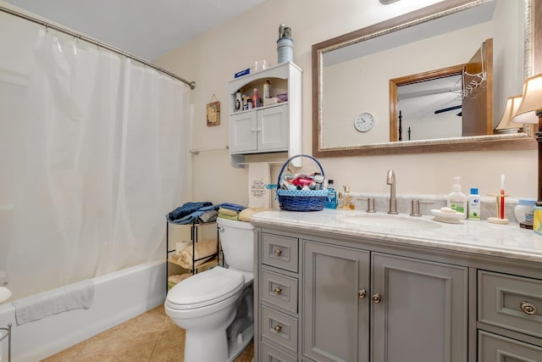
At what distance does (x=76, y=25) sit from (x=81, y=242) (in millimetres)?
1881

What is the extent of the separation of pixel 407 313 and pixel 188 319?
96 centimetres

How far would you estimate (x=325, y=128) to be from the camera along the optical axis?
1545 millimetres

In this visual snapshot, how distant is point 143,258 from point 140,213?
38 cm

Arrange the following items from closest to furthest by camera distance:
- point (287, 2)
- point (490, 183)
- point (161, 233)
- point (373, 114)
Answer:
point (490, 183) < point (373, 114) < point (287, 2) < point (161, 233)

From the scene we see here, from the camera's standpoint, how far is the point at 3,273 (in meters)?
1.31

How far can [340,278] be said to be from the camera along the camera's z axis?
35.4 inches

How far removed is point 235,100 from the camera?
185 cm

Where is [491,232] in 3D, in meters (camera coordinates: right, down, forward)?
(0.76, 0.18, 0.81)

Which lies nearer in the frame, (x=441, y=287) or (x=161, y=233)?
(x=441, y=287)

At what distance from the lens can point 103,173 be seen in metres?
1.68

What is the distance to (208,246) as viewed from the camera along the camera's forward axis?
1916 millimetres

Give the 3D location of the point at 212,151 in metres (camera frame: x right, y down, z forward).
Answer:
(-0.55, -0.28, 2.21)

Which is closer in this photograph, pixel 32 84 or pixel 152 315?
pixel 32 84

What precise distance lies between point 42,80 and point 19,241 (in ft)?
3.16

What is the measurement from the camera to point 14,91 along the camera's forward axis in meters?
1.35

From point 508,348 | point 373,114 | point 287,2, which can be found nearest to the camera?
point 508,348

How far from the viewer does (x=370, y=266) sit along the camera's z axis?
83 centimetres

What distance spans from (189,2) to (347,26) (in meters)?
1.26

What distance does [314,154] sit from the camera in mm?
1578

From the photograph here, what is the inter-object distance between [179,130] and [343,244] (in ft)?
6.11

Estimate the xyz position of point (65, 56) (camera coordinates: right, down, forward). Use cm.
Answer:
(-132, -80, 150)

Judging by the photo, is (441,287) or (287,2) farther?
(287,2)
